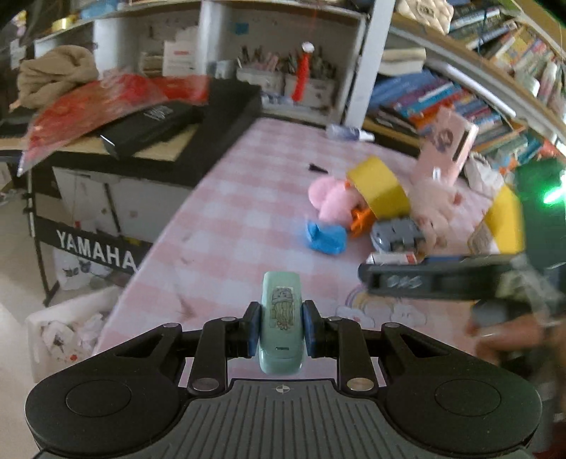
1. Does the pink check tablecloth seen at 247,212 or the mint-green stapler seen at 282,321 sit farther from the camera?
pink check tablecloth
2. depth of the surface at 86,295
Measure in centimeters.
77.7
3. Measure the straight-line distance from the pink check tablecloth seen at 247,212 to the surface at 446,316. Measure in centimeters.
25.8
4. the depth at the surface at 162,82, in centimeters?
48.3
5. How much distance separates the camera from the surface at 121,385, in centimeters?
5.3
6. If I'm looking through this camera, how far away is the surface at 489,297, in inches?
5.1
